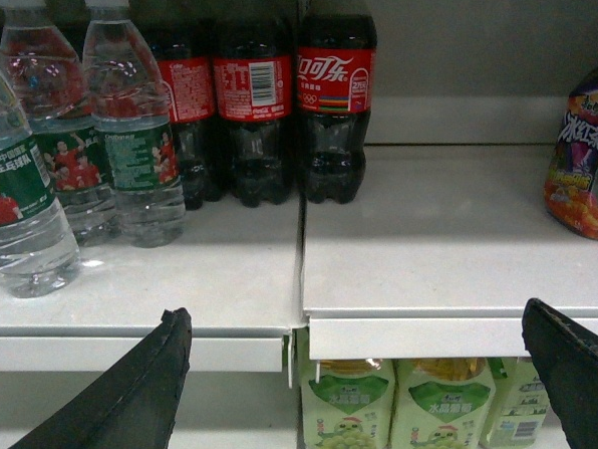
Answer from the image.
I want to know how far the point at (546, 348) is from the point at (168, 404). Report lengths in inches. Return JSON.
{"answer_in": 3.3}
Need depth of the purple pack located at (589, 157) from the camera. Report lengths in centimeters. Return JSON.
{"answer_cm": 35.1}
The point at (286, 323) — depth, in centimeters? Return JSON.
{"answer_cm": 29.6}
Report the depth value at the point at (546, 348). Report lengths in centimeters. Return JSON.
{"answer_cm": 8.9}
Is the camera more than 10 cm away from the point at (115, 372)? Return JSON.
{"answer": false}
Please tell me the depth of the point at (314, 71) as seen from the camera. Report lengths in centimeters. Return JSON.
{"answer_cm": 37.8}
